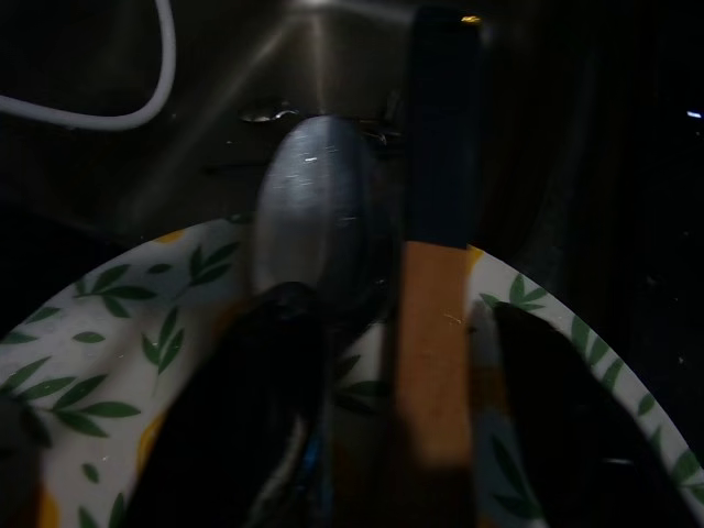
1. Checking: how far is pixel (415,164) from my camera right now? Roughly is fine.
12 cm
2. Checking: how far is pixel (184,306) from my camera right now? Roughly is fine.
13 cm
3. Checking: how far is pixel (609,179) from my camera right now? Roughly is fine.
19 cm
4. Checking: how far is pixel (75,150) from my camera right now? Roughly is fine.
33 cm
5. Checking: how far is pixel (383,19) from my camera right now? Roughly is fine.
55 cm
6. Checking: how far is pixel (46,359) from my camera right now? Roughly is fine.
12 cm
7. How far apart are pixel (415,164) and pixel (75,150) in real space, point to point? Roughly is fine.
31 cm
